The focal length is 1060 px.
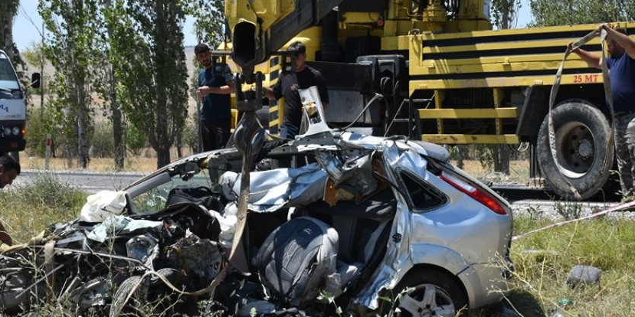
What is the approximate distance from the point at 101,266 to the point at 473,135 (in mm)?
8428

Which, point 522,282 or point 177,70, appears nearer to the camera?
point 522,282

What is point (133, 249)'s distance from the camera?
7.22 metres

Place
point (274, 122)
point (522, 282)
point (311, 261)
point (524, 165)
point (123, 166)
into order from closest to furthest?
1. point (311, 261)
2. point (522, 282)
3. point (274, 122)
4. point (123, 166)
5. point (524, 165)

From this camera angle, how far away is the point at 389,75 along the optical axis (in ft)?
48.3

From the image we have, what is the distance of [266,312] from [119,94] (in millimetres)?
22882

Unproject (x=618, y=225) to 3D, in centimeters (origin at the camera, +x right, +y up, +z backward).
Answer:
(287, -64, -1017)

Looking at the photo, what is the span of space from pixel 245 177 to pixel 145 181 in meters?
1.20

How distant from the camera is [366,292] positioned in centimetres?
727

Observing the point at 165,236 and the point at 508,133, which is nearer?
the point at 165,236

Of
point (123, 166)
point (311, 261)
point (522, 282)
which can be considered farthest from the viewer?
point (123, 166)

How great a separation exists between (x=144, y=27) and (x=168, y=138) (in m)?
3.17

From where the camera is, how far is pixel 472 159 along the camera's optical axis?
45.4 metres

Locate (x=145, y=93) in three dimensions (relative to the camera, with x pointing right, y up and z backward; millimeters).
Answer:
(-4731, 1797, -29008)

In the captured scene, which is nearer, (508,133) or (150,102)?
(508,133)

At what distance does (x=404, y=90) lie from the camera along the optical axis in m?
14.8

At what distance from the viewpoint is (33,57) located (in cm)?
7152

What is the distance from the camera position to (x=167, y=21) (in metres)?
29.1

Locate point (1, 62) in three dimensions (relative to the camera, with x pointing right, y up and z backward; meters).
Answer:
(-6.55, 1.99, -21.86)

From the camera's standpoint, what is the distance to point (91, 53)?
1330 inches

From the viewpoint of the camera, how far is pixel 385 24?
50.0 ft

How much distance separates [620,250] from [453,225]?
2629 millimetres

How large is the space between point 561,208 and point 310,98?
9.14 feet
